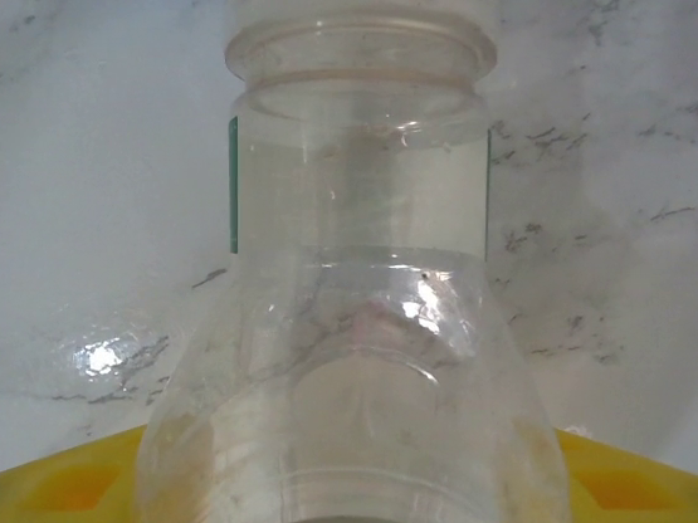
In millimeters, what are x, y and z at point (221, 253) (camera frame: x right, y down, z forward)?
(-29, -2, 112)

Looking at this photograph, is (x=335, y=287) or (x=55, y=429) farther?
(x=55, y=429)

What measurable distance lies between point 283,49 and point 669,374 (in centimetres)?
10.6

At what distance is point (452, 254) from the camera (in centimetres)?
10.4

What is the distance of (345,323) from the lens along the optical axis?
94 millimetres

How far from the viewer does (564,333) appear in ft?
0.350

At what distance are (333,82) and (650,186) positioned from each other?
69mm

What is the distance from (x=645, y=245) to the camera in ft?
0.340

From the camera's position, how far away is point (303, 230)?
9.9 cm

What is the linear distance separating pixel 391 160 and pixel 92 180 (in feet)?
0.227

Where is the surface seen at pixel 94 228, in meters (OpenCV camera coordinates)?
(-0.059, -0.008, 0.114)

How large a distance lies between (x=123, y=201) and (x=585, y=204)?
0.102m

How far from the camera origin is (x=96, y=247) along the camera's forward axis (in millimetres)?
114

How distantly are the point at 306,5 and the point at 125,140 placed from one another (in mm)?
50

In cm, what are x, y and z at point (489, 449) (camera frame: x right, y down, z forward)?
(2.3, 3.1, 8.2)

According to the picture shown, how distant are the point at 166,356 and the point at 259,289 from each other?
32 millimetres

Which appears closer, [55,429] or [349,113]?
[349,113]

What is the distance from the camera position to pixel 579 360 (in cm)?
10.7

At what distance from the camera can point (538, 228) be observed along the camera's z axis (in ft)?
0.345

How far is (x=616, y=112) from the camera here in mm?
102
